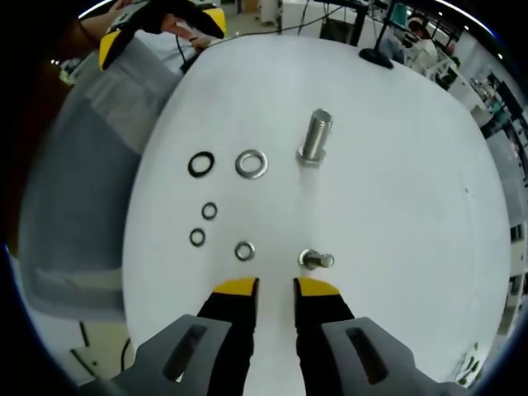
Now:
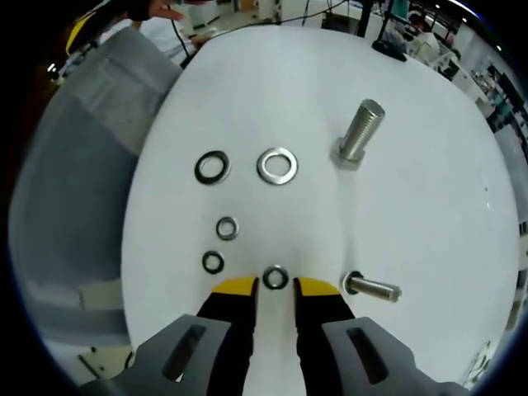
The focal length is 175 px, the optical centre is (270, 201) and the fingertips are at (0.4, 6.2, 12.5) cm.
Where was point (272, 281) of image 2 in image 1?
[240, 254]
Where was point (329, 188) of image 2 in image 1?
[293, 183]
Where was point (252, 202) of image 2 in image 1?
[231, 192]
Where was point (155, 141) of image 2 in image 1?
[156, 141]
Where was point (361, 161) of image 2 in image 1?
[322, 161]
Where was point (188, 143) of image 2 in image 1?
[183, 143]
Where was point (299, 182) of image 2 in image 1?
[269, 177]
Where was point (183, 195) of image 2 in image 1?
[178, 186]
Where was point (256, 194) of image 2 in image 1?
[234, 186]
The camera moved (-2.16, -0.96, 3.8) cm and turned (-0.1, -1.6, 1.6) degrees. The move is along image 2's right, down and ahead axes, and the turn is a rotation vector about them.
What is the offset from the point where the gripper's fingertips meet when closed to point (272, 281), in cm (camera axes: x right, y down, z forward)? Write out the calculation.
In image 1: (240, 254)
Lens distortion: too large to triangulate
Estimated depth: about 12.2 cm
Right of the camera: about 0.2 cm
Down from the camera: about 6.1 cm
Offset = (right, down, depth) - fingertips = (0.2, 6.1, 12.2) - (0.4, 6.2, 12.5) = (-0.2, -0.1, -0.3) cm
Between the fingers? yes
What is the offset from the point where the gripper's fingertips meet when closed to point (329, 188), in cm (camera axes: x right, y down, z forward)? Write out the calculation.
In image 1: (293, 183)
Lens distortion: small
Without the rotation = (293, 183) rotated by (0.1, 1.6, -1.6) degrees = (297, 182)
Shift in x = 297 - 329 = -32 px
Pixels from centre = 297 - 270 = 27 px
Depth = (focal length * move right - pixels from centre * move ahead) / shift = (175 * (-2.16) - 27 * 3.8) / (-32) = (-378 - 102.6) / (-32) = -480.6 / (-32) = 15.0 cm
Right of the camera: about 5.3 cm
Down from the camera: about -1.1 cm
Offset = (right, down, depth) - fingertips = (5.3, -1.1, 15.0) - (0.4, 6.2, 12.5) = (4.9, -7.3, 2.5) cm
Between the fingers? no
